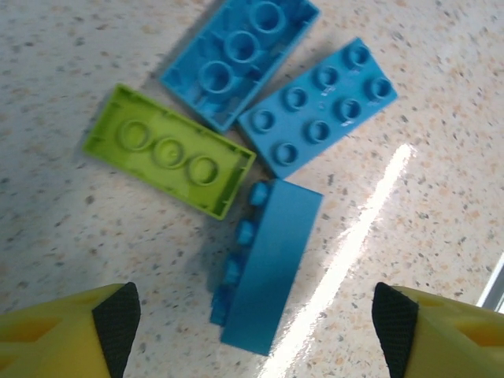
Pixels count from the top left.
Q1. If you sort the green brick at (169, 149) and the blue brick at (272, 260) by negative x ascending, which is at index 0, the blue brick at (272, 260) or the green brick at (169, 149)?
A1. The blue brick.

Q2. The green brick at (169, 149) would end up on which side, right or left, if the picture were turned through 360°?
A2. Left.

